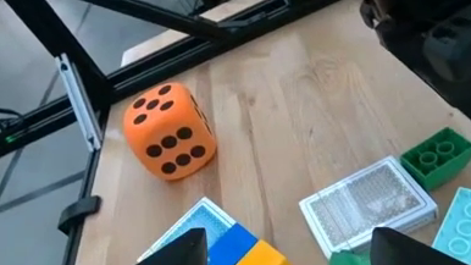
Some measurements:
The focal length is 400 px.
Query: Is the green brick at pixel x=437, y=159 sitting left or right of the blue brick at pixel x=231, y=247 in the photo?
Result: right
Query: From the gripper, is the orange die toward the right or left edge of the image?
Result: left
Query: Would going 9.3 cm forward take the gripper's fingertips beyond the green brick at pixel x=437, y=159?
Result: no
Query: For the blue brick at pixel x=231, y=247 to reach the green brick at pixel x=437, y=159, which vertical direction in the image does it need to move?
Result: up
